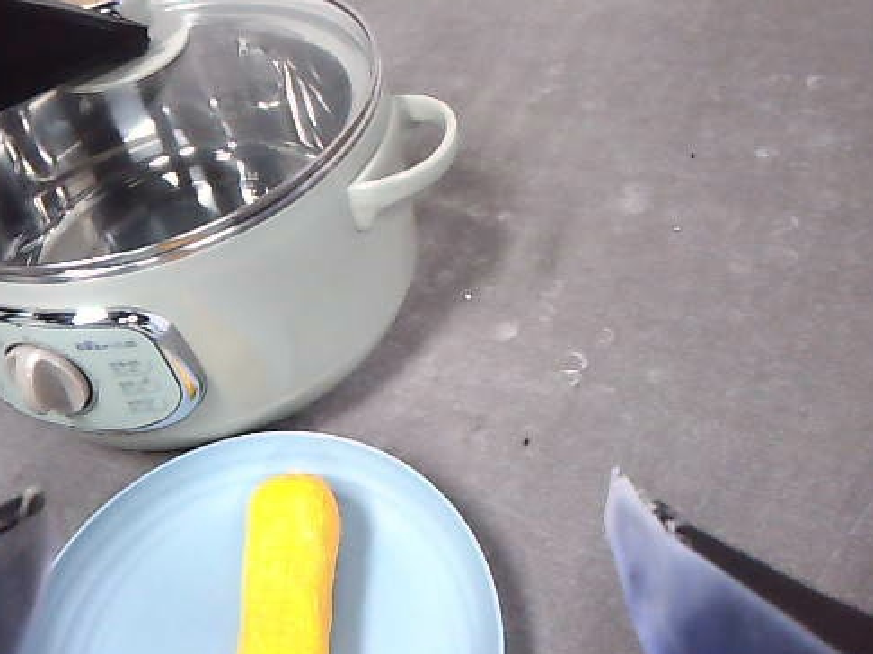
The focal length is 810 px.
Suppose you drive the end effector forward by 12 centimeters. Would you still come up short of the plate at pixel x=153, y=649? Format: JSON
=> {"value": true}
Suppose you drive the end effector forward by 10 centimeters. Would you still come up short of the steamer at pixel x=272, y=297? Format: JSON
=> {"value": true}
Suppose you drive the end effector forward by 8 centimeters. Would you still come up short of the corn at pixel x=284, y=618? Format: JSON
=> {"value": true}
